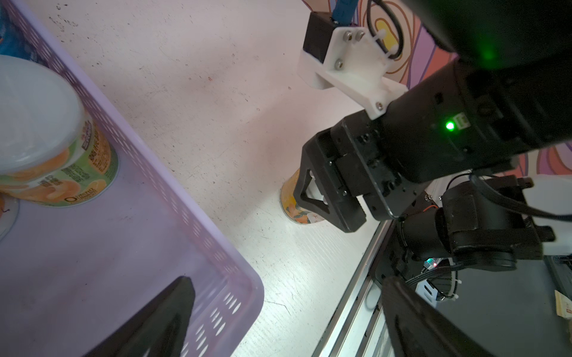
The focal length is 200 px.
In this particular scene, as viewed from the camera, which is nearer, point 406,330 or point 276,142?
point 406,330

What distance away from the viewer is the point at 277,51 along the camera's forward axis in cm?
35.7

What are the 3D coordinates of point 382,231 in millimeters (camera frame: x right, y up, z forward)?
(147, -81, 308)

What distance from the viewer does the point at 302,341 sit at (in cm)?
21.5

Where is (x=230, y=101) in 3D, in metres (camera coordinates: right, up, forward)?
(-0.080, 0.098, 0.283)

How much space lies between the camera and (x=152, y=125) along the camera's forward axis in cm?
23.1

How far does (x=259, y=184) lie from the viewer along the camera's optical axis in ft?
0.843

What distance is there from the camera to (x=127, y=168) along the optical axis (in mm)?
206

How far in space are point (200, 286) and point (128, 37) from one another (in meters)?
0.301

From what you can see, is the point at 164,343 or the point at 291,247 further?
the point at 291,247

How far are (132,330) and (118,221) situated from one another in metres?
0.164

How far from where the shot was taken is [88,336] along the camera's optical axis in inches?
6.19

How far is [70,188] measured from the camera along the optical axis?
0.157 m

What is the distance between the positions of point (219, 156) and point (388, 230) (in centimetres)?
27.0

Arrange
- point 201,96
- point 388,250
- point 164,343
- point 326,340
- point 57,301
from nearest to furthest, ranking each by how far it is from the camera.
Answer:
point 164,343 → point 57,301 → point 326,340 → point 201,96 → point 388,250

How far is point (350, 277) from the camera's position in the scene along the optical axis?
0.262 m

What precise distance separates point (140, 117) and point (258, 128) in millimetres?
139
